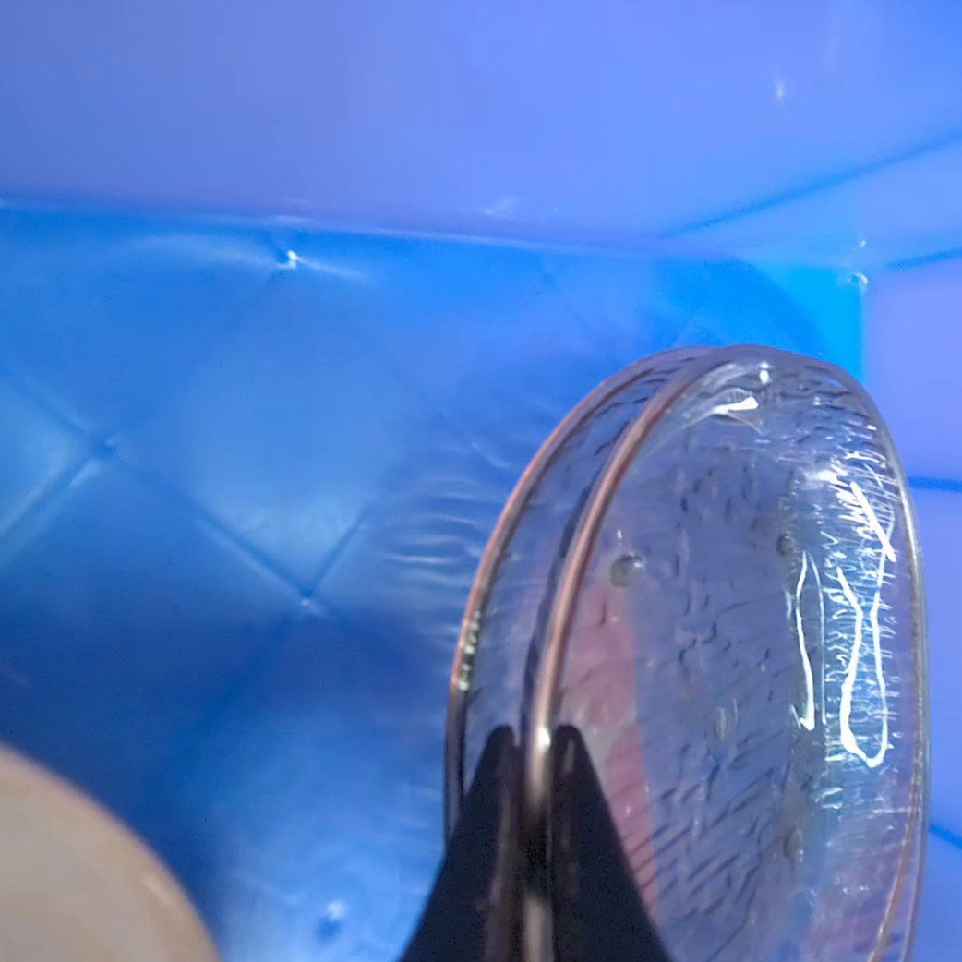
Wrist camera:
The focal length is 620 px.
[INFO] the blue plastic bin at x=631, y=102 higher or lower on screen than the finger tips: higher
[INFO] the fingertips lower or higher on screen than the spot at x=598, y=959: higher
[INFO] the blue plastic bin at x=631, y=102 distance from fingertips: 0.087m
